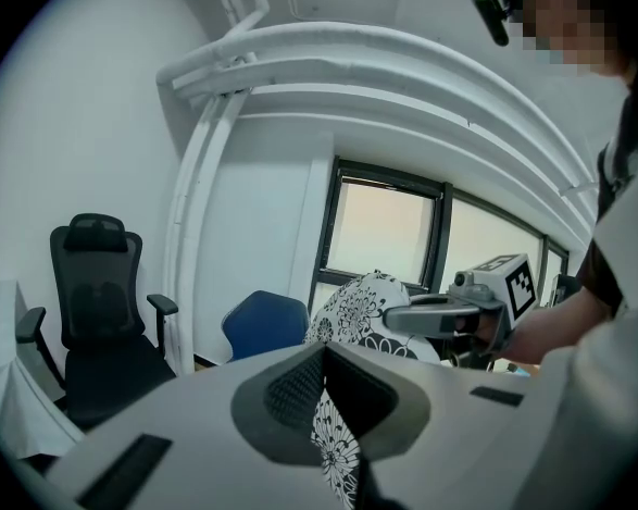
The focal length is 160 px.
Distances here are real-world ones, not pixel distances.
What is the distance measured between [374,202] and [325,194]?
463mm

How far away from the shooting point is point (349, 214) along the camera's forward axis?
3.966 feet

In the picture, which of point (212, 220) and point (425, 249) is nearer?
point (212, 220)

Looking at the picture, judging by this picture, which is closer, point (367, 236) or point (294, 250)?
point (294, 250)

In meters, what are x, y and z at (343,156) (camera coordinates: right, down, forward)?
(0.180, -0.723, 1.092)

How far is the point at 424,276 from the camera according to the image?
1116mm

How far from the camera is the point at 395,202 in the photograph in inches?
46.09

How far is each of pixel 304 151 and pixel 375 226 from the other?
71.7cm

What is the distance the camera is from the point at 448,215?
3.402 feet

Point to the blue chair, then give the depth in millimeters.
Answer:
(261, 321), 705 millimeters

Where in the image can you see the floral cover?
(334, 448)

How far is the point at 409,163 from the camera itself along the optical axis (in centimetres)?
99.7

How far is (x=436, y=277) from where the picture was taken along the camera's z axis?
3.435 ft

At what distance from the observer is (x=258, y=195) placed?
928 millimetres

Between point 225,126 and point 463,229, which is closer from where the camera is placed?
point 225,126

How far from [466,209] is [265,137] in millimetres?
1647

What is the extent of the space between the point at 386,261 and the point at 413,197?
1.832ft

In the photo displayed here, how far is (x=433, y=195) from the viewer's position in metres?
1.064

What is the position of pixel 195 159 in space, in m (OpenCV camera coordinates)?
(-0.719, -0.563, 0.750)
